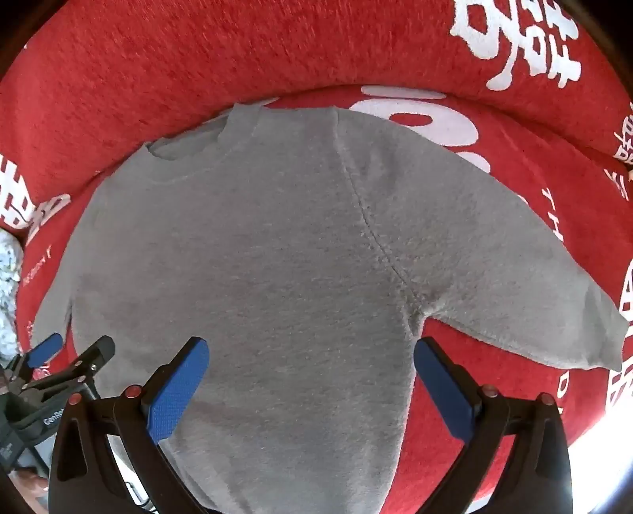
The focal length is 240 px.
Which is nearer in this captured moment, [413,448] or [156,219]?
[413,448]

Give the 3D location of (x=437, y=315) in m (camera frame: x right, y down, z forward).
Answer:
(0.083, 0.031, 0.144)

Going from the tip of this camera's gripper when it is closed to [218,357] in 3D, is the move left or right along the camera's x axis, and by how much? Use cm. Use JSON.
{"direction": "left", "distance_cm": 6.9}

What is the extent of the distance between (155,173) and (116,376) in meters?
0.22

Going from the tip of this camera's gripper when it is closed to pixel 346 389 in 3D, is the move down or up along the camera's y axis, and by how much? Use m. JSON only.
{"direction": "down", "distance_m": 0.043}

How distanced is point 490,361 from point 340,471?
13.3 cm

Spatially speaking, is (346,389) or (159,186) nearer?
(346,389)

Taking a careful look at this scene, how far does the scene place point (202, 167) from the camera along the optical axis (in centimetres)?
19.5

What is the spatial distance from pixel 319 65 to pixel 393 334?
0.25 meters

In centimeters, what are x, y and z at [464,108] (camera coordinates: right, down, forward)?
(15.1, -15.8, 16.6)

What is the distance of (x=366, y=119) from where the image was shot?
170 mm

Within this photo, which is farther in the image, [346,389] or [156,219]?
[156,219]

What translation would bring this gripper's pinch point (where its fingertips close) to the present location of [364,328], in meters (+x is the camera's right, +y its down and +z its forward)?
(0.033, 0.002, 0.024)

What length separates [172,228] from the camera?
0.19m

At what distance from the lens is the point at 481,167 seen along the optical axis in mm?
158

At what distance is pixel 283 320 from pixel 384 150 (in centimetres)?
14.6

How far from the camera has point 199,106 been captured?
0.20 metres

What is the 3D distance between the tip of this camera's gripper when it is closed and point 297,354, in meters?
0.04

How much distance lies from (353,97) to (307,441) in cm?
28.5

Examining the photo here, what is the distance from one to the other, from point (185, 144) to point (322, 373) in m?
0.25

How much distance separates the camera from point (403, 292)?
152mm

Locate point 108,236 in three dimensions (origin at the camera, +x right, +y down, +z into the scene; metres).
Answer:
(-0.235, -0.038, 0.210)

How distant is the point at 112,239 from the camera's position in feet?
0.68

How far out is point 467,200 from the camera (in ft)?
0.49

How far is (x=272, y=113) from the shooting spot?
189mm
